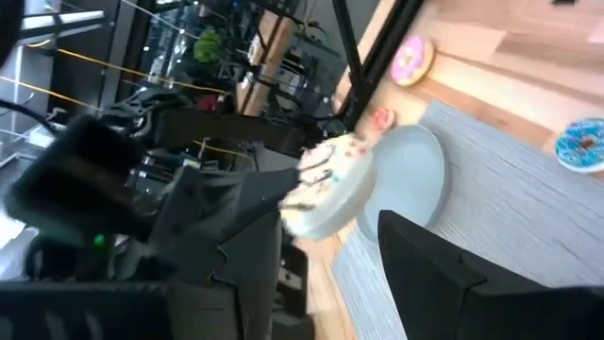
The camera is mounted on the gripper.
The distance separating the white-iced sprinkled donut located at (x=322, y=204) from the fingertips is 9 mm.
